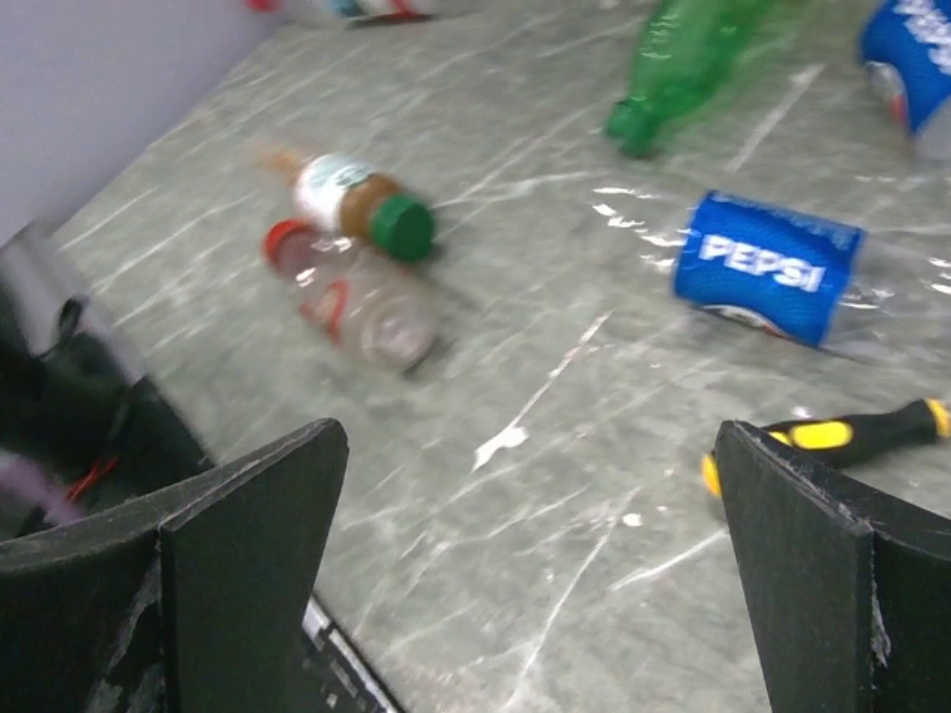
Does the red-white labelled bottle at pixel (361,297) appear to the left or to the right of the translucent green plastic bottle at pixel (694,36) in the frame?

left

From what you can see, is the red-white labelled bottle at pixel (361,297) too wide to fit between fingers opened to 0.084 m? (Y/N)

N

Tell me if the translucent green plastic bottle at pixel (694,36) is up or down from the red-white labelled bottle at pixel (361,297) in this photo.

up

